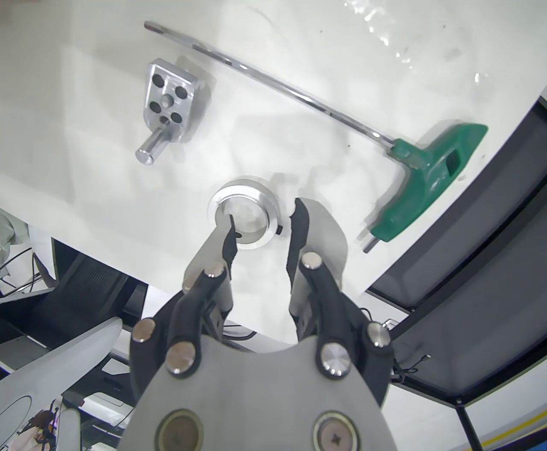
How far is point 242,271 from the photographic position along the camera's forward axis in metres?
0.176

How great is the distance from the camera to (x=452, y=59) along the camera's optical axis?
0.291 feet

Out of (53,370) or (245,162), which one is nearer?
(245,162)

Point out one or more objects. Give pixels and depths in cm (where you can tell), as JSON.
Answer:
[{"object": "ring", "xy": [251, 197]}, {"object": "green T-handle key", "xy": [432, 171], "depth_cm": 10.1}, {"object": "drilled block", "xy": [171, 99], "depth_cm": 10.8}]

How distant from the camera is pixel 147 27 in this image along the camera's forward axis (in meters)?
0.106

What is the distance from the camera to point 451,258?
0.682 m

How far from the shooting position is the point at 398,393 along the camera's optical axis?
0.485 meters

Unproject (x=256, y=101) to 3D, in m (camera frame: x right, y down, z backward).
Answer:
(-0.005, -0.066, -0.116)

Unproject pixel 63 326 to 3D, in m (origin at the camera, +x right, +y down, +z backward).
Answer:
(-0.508, 0.280, -0.481)

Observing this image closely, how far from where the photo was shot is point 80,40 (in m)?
0.114

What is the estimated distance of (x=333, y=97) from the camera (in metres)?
0.108

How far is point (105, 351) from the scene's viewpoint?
0.531 metres

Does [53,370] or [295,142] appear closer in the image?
[295,142]

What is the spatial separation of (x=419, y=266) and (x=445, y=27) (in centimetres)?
85.0

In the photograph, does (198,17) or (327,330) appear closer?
(327,330)

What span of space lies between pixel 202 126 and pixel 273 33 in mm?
64

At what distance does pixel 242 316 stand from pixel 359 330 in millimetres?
157

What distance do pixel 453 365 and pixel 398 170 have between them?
0.645 m
